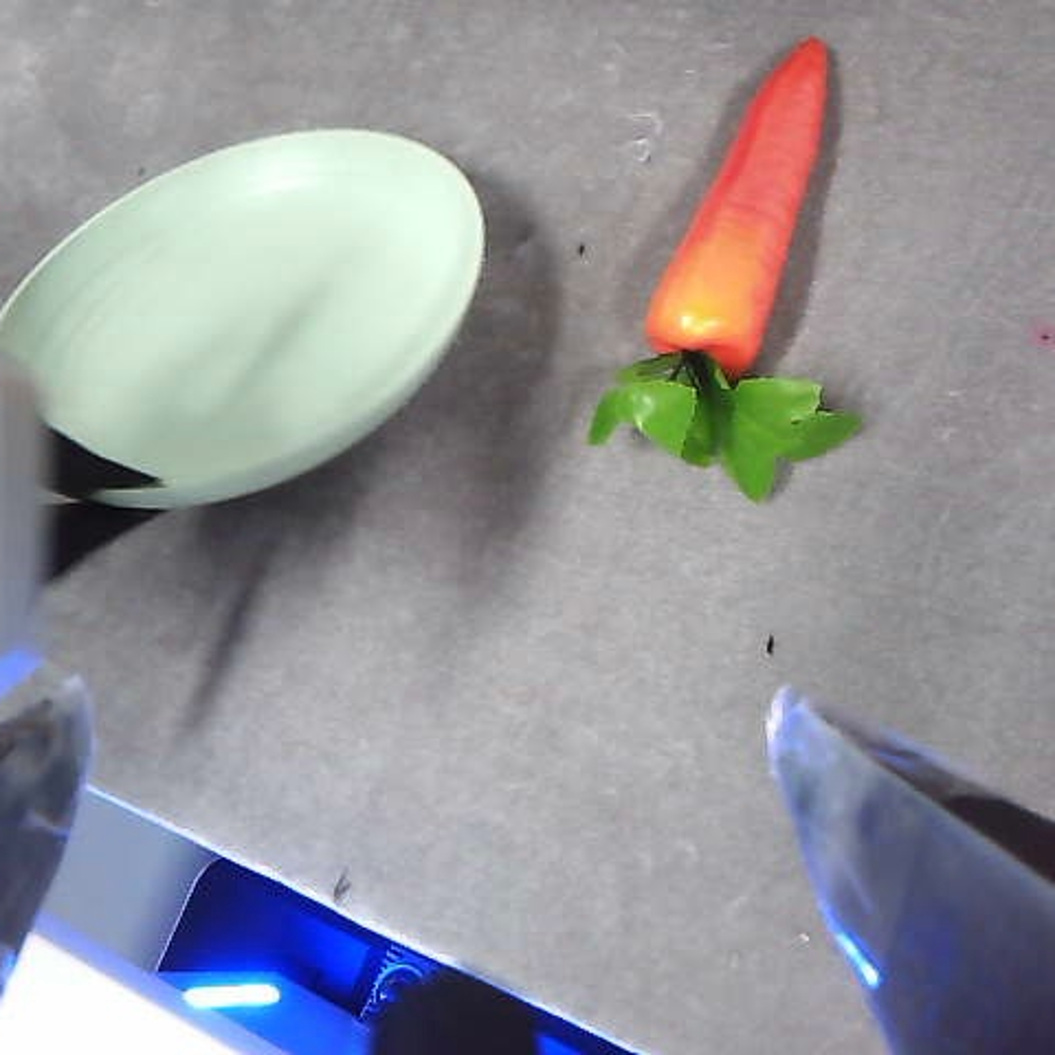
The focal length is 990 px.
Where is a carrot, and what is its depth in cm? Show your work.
Location: (713, 302)
Edge pixels: (710, 187), (797, 216)
Size in the image = sqrt((797 - 710)**2 + (216 - 187)**2) = 92 px
True size ~ 3.1 cm
Depth = focal length * true size / size in the image = 990 * 3.1 / 92 = 33.4 cm
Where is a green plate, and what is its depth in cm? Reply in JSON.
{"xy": [242, 317], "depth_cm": 39.5}
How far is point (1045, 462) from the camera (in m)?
0.307
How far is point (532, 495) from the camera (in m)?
0.355
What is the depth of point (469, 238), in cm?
35.4
